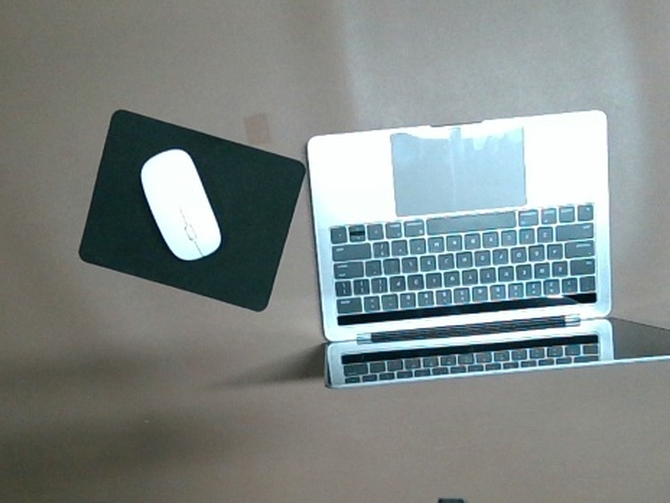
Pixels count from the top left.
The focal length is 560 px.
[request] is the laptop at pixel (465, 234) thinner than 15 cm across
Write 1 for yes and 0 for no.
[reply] 0
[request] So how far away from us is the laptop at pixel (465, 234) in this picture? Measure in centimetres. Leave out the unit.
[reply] 57.5
